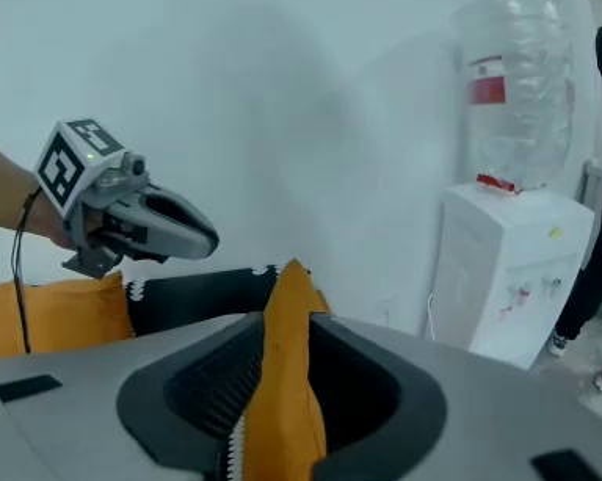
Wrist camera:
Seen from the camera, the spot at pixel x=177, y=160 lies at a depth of fifty-six centimetres.
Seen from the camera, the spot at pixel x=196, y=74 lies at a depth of forty-seven centimetres.
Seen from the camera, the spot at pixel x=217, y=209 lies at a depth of sixty-four centimetres.
